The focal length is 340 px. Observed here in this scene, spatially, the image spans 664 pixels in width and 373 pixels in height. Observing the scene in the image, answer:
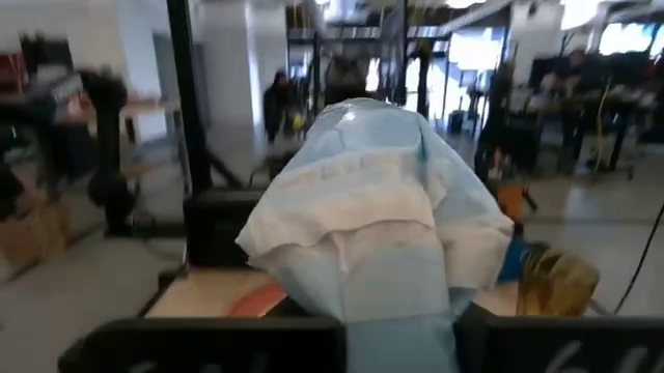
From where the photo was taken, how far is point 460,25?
149.36 inches

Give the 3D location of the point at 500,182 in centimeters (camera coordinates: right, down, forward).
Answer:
(134.8, -5.1, 264.1)

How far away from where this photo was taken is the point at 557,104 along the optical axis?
3901 mm

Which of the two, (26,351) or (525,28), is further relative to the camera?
(525,28)

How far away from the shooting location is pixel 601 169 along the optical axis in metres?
4.038

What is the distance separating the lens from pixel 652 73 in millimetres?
3701

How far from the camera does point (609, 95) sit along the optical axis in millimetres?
3798

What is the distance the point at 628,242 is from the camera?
8.248ft

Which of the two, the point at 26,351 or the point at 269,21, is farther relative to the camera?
the point at 269,21

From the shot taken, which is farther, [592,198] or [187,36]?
[592,198]

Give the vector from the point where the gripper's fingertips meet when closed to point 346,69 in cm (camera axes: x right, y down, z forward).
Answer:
(1.4, -19.5, 38.8)

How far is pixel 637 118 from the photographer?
3.840 m

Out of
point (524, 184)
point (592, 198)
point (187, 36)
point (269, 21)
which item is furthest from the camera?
point (269, 21)

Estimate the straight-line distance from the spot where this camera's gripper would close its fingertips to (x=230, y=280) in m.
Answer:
0.651

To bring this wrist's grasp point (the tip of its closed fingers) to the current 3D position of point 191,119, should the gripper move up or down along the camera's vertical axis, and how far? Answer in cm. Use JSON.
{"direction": "up", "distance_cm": 17.7}

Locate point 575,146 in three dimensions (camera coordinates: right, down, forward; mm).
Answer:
(2971, -517, 4032)

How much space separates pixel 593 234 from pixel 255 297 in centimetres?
303.8

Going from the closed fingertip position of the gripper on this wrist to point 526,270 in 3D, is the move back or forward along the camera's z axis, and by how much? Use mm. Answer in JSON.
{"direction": "forward", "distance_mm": 348}

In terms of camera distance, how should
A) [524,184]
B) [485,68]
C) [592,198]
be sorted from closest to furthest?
1. [524,184]
2. [592,198]
3. [485,68]

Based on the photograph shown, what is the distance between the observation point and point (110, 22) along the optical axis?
414.7cm

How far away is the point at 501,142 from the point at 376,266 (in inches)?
170.47

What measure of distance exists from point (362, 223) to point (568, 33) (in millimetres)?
4829

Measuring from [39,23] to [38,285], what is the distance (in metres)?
3.252

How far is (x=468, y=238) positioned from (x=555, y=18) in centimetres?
477.3

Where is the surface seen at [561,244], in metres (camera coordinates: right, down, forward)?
(1.761, 0.414, 2.530)

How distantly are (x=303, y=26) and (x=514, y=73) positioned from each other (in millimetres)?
2675

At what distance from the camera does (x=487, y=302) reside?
2.043ft
